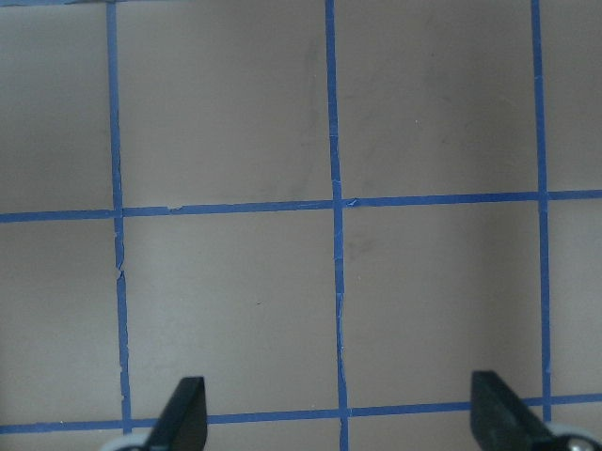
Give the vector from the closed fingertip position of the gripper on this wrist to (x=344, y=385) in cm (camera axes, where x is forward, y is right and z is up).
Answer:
(33.6, 3.6, -12.3)

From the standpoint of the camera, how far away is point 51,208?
47.8cm

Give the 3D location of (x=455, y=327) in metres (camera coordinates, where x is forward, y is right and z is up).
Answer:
(0.498, 0.175, -0.115)

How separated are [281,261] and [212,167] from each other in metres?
0.130

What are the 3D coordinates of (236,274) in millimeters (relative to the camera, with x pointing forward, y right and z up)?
(488, -73, -54)

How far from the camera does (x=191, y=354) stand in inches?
19.27

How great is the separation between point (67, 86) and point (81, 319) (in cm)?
25.6

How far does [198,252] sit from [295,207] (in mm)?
120

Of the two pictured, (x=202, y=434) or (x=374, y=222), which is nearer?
(x=202, y=434)

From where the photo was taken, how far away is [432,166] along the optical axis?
19.35 inches

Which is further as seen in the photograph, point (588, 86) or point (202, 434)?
point (588, 86)

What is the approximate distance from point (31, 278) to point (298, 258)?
295 millimetres

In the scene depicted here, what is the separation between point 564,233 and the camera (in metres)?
0.499

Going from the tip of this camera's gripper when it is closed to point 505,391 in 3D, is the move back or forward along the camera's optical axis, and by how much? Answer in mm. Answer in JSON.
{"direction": "back", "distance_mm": 32}

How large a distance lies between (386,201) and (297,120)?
0.134 meters

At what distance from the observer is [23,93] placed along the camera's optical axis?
473 millimetres

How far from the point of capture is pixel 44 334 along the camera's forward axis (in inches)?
18.98

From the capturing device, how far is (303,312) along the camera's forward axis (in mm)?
492

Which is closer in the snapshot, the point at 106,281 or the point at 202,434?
the point at 202,434

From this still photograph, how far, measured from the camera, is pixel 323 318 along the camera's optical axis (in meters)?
0.493

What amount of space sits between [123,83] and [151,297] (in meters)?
0.238

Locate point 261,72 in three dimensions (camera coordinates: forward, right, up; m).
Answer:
(0.482, -0.044, 0.170)

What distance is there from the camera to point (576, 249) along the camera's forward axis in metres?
0.500

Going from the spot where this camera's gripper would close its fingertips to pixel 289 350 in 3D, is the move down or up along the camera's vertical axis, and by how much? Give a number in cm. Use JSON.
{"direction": "down", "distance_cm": 8.3}

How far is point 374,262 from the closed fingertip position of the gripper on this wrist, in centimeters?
34.0
